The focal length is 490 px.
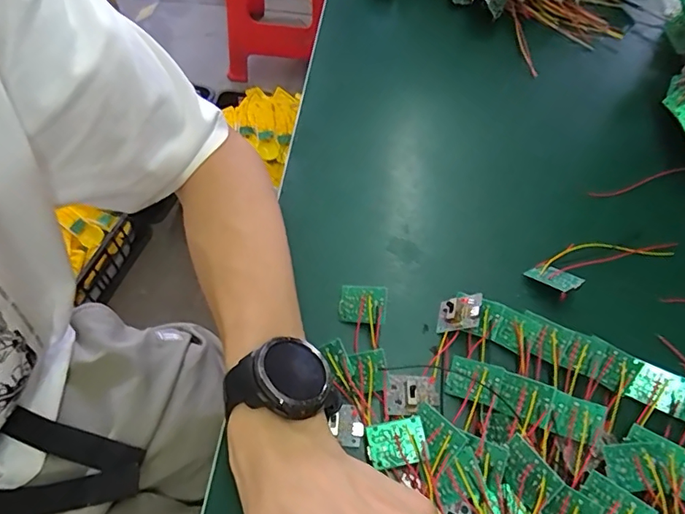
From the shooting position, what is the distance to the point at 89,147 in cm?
31.4

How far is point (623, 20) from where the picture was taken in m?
0.572

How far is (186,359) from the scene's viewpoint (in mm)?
493

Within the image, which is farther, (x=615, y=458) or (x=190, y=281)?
(x=190, y=281)

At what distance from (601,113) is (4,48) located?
488 millimetres

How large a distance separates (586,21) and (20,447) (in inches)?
27.66

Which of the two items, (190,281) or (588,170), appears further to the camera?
(190,281)

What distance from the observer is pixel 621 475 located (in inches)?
11.55

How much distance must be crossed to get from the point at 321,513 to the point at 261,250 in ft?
0.552

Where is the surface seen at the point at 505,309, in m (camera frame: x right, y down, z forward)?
(0.114, 0.037, 0.345)

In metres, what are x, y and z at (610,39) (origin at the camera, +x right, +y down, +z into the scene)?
(0.298, -0.241, 0.545)

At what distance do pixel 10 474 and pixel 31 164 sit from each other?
0.804ft

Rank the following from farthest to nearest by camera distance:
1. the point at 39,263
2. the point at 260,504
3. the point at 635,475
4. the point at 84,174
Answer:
1. the point at 39,263
2. the point at 84,174
3. the point at 635,475
4. the point at 260,504

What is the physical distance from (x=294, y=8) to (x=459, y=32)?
1396mm

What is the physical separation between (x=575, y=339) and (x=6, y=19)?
384mm

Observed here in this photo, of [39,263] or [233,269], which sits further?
[39,263]

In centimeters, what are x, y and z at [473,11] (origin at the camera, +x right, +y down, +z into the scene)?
(14.8, -27.9, 55.8)

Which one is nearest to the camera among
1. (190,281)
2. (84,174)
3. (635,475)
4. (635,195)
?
(635,475)

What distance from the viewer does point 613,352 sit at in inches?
12.96

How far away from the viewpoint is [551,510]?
277 millimetres

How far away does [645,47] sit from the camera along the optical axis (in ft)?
1.813

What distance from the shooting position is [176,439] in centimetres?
45.0

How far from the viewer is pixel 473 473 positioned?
29.0 cm
